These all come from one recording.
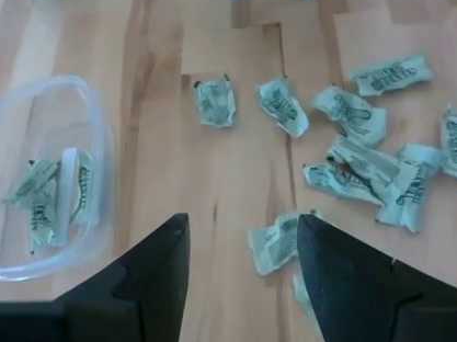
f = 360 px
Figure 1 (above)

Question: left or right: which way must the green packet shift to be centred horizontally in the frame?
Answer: Left.

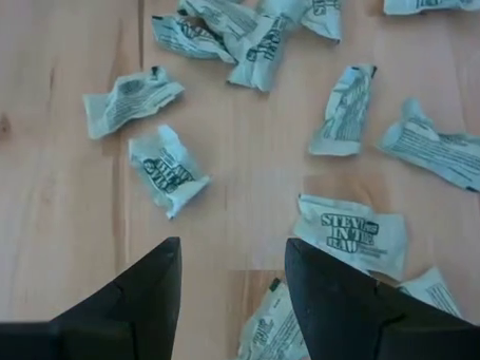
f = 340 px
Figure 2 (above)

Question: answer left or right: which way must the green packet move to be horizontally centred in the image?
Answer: Right.

